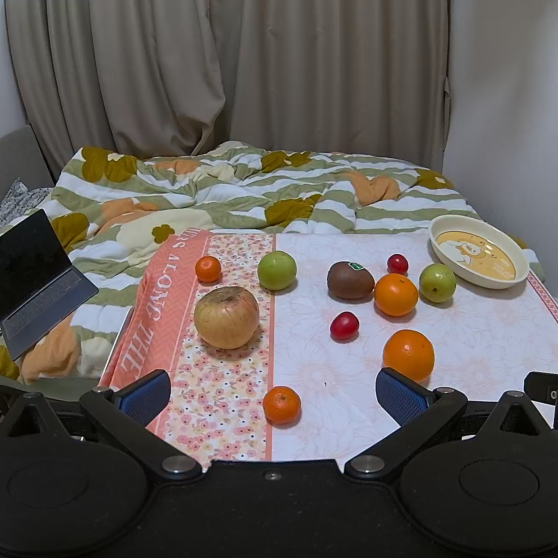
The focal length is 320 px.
<question>narrower than 4 centimeters, the kiwi?</question>
<answer>No</answer>
<question>What's the depth to the kiwi (centimeters)?</question>
<answer>About 39.7 centimeters</answer>
<question>Find the depth of the laptop. I need it in centimeters.</question>
<answer>About 70.0 centimeters</answer>
